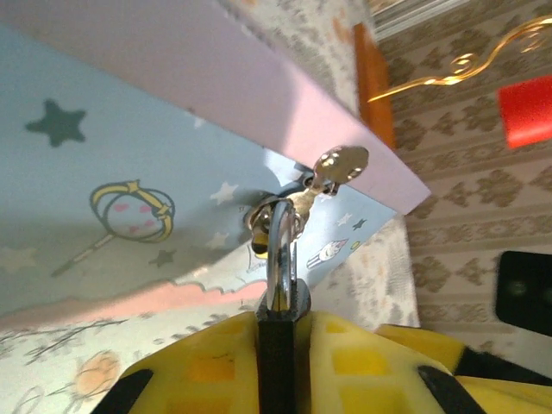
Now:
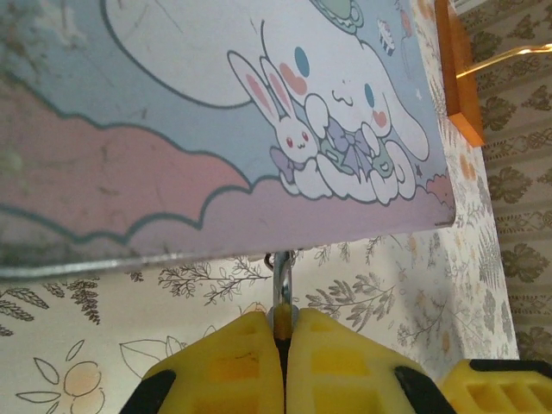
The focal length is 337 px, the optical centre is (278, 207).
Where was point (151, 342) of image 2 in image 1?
out of view
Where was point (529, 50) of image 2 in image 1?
[433, 80]
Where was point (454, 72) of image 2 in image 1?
[368, 95]
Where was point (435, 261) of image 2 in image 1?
[338, 282]
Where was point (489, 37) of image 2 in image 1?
[405, 63]
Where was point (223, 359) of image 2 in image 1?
on the gripper
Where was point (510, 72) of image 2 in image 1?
[422, 98]
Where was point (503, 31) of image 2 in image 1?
[416, 59]
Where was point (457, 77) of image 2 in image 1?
[371, 100]
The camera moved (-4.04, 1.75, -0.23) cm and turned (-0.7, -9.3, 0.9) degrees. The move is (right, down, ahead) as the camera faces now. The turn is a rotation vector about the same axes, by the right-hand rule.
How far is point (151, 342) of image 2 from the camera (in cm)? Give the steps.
Same point in image 1: out of view, so can't triangulate
Estimated depth ≈ 12.2 cm
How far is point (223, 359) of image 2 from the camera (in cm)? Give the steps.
Same point in image 1: it moves with the camera, so can't triangulate
Estimated depth ≈ 7.1 cm
